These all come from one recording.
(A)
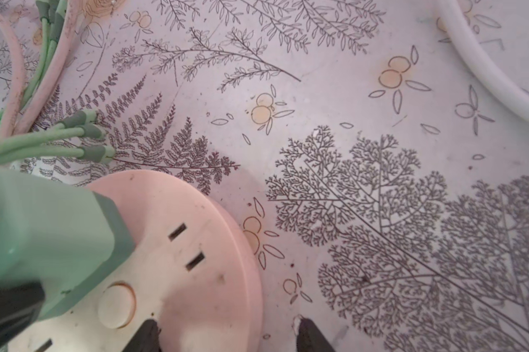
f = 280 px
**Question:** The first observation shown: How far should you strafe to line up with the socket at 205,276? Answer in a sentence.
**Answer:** The sideways correction needed to align the end effector with the socket at 205,276 is 0.7 centimetres left.

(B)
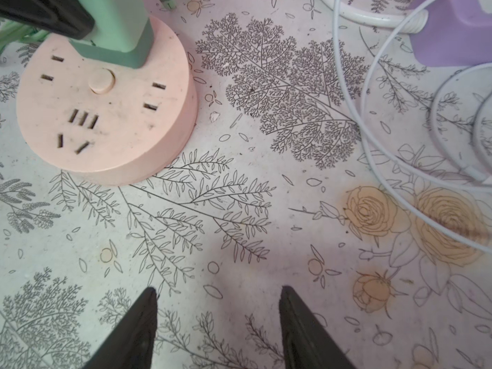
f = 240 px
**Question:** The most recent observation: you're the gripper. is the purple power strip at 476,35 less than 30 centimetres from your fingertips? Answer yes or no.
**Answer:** Yes.

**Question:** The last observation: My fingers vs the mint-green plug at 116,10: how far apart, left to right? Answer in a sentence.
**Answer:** Measured left/right from the fingertips, the mint-green plug at 116,10 sits 4.0 centimetres left.

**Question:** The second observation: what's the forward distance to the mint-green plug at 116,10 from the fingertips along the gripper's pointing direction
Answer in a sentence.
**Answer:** The remaining forward travel before the fingers are even with the mint-green plug at 116,10 is 5.2 centimetres.

